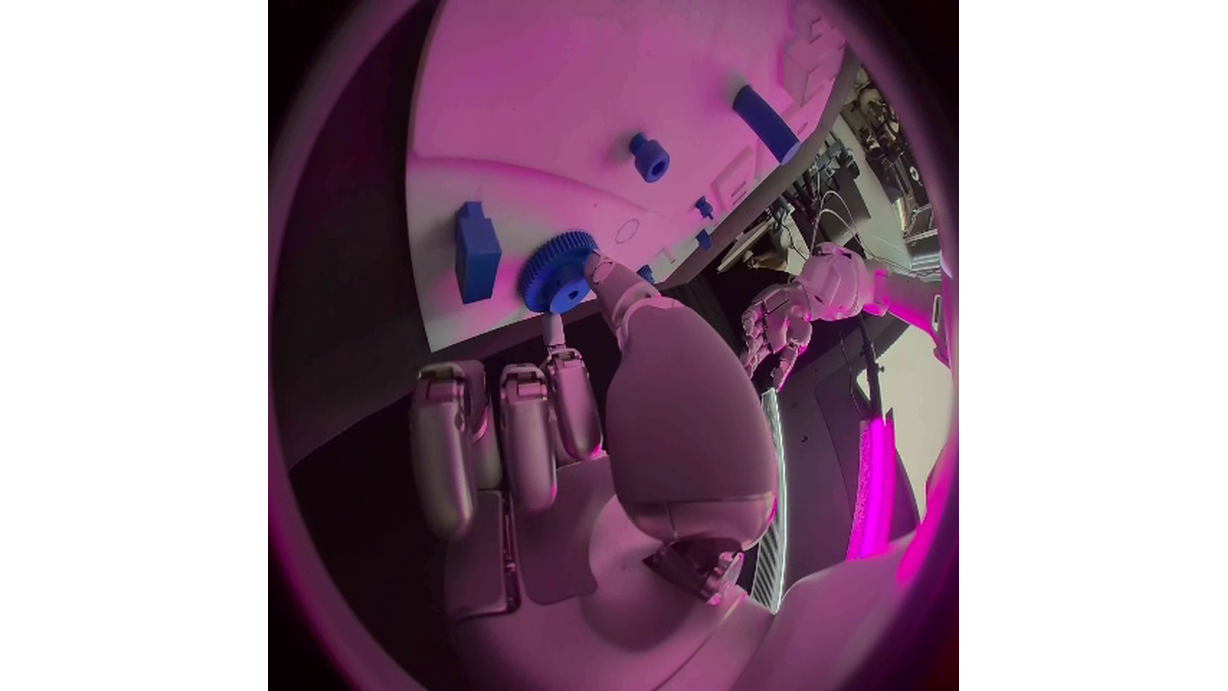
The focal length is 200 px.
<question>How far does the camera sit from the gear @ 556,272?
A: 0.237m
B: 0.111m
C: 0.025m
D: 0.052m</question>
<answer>B</answer>
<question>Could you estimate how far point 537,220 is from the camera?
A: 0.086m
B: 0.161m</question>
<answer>A</answer>
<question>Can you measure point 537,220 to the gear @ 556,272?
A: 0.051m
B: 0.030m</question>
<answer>B</answer>
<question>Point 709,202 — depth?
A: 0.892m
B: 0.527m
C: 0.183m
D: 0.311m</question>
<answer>C</answer>
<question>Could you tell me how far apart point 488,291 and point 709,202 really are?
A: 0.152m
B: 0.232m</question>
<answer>B</answer>
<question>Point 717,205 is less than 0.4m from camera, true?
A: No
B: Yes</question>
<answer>B</answer>
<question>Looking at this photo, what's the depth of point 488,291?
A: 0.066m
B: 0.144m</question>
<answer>A</answer>
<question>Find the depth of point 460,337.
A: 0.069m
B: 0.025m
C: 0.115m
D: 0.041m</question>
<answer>C</answer>
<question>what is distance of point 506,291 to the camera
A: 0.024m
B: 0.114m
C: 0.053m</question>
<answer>B</answer>
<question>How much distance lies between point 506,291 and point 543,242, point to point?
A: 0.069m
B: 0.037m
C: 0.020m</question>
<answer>B</answer>
